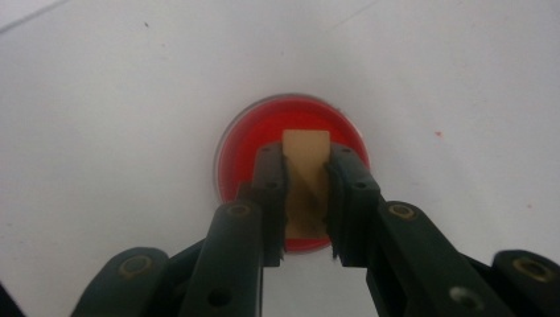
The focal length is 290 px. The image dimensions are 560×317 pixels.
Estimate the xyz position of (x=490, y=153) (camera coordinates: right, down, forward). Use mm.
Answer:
(129, -3, 173)

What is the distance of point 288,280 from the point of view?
156 mm

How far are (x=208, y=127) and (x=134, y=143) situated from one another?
0.038 metres

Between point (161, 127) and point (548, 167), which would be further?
point (548, 167)

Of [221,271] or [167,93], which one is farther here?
[167,93]

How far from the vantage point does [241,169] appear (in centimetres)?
14.1

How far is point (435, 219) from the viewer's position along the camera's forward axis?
0.551 ft

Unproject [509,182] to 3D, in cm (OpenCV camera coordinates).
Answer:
(14.1, 1.5, 17.5)

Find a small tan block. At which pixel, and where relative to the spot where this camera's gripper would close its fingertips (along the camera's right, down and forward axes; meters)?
[305, 164], offset (0.000, -0.005, -0.018)

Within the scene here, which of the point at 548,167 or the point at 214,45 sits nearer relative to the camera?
the point at 214,45

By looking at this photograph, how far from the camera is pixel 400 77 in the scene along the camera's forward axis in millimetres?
166

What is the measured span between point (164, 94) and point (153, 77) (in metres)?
0.010

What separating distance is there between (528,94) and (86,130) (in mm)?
256

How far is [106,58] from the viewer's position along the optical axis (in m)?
0.145

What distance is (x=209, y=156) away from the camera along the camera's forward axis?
151 mm

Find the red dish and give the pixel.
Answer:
[251, 144]

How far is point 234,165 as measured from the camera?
14.0 cm

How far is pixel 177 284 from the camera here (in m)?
0.063

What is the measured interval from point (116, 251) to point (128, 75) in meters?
0.090
